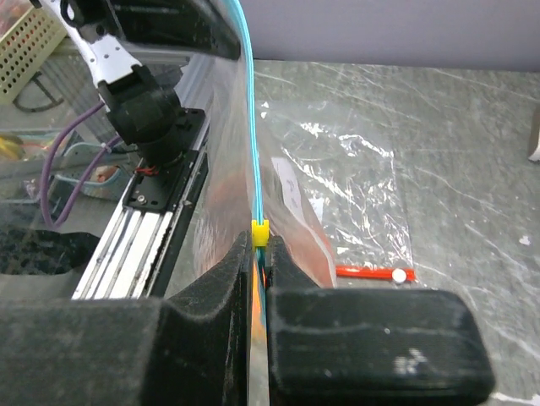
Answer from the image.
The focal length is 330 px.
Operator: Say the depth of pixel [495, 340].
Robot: about 0.351 meters
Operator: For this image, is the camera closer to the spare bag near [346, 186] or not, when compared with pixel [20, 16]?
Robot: yes
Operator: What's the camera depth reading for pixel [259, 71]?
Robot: about 0.621 meters
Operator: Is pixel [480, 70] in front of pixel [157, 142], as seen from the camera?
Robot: no
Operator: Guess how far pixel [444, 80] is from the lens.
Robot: about 0.556 meters
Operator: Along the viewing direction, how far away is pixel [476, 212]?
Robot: about 0.428 meters
